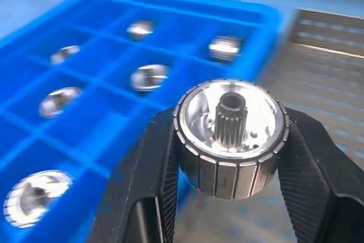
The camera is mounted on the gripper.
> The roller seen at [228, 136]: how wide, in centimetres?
3.1 cm
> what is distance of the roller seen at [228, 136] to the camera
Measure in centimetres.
7.7 cm
